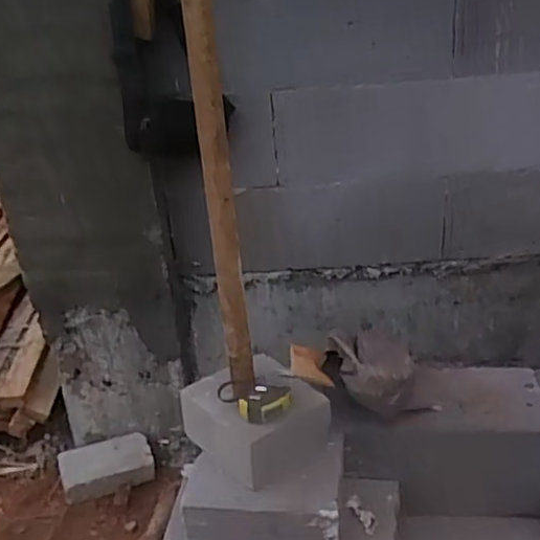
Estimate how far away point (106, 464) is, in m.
1.48
